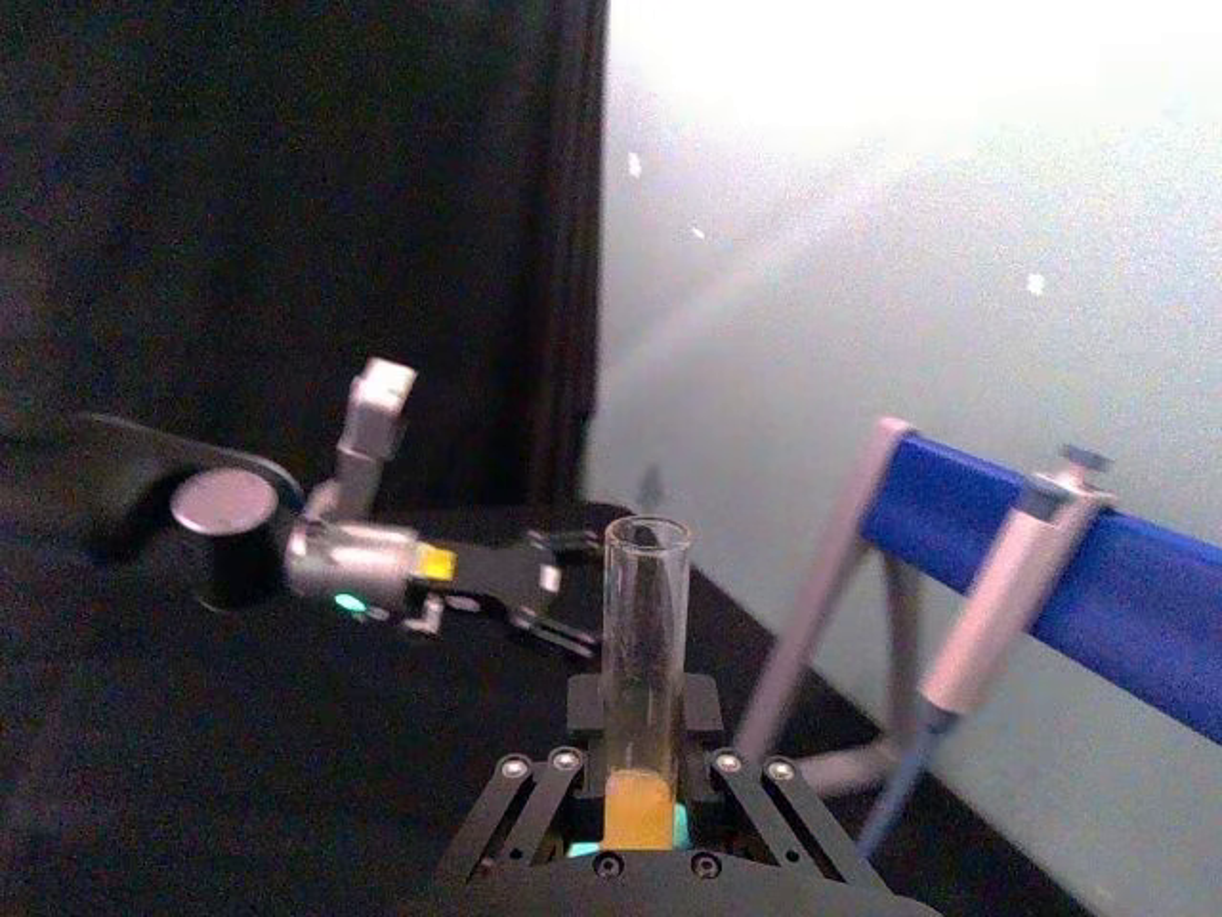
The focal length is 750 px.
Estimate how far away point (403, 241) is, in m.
0.980
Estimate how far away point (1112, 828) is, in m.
0.446
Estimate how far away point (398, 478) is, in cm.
106.0
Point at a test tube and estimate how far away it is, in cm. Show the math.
Position in the image: (646, 572)
Endpoints: (602, 681), (680, 684)
Span in pixels = √((680 − 602)² + (684 − 681)²) = 78 px
Real span ≈ 1.5 cm
Depth = focal length × real span ÷ span in pixels = 750 × 1.5 ÷ 78 = 14.4 cm
